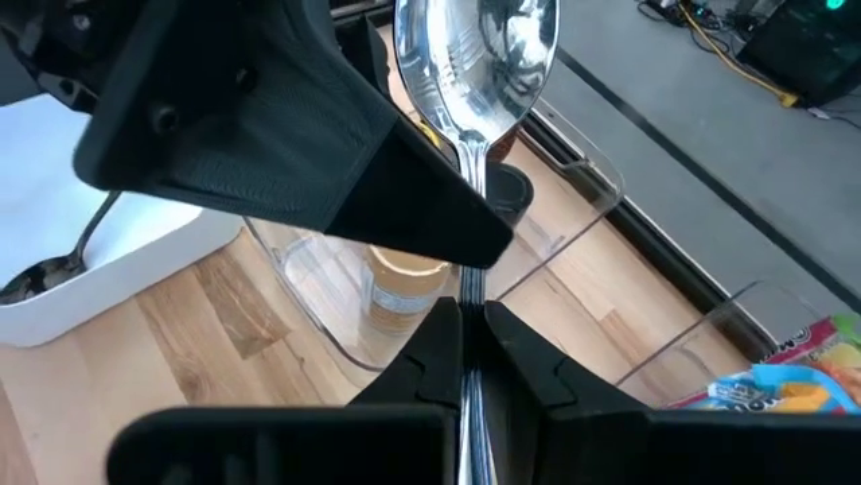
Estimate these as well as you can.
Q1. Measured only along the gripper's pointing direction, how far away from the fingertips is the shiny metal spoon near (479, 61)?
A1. 18 mm

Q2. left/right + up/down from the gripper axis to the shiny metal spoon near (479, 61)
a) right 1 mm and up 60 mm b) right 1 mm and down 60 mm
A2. a

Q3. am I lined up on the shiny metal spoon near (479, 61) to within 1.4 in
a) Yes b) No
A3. b

